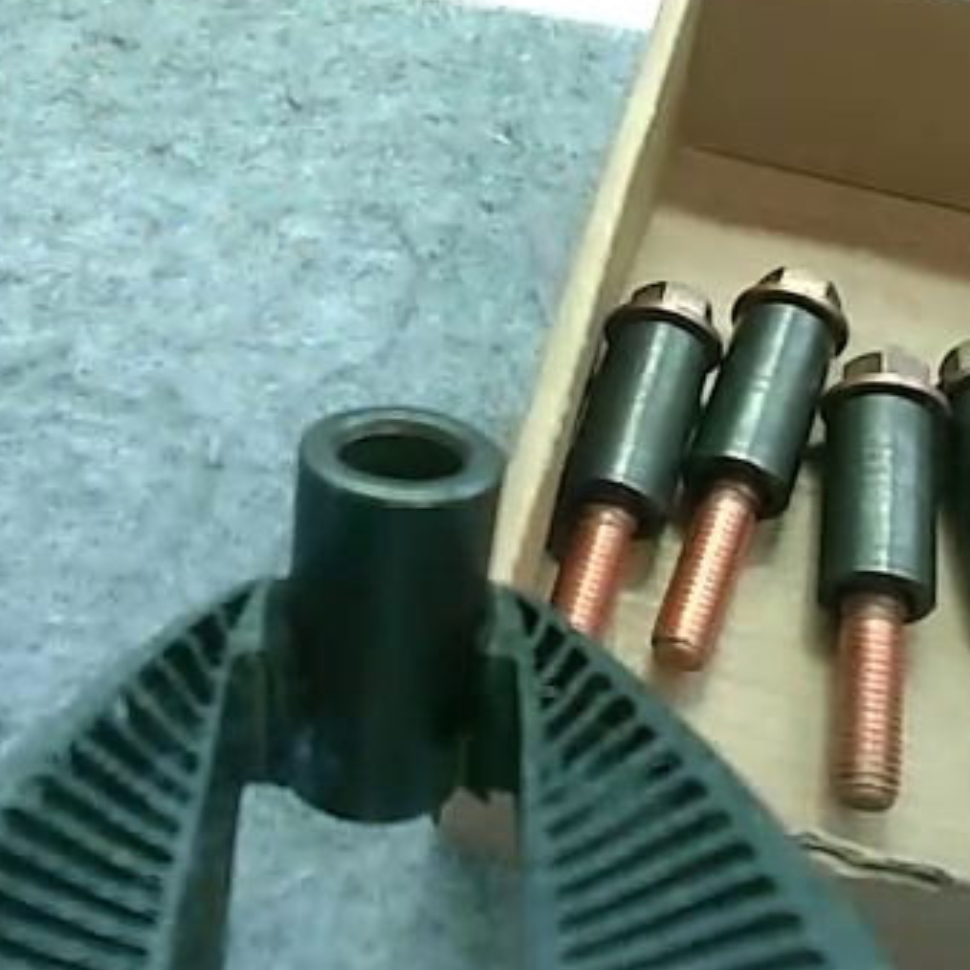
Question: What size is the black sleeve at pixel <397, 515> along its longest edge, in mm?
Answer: 38 mm

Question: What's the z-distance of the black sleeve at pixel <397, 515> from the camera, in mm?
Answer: 110 mm

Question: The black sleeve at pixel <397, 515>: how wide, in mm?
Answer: 18 mm

